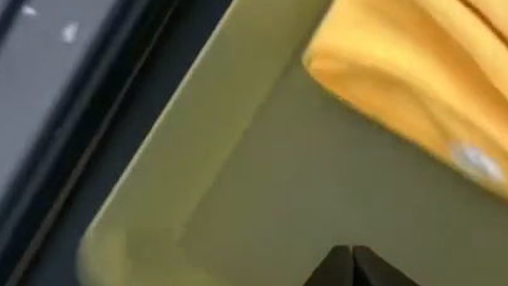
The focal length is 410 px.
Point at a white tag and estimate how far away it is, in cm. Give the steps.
Pixel: (471, 159)
Opposite edges: (453, 147), (503, 180)
Size in pixels = √((503 - 453)² + (180 - 147)²) = 60 px
Physical size ≈ 2.6 cm
Depth = focal length × physical size / size in pixels = 410 × 2.6 / 60 = 17.8 cm
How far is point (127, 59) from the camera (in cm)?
22.5
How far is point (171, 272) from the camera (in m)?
0.210
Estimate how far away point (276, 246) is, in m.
0.211
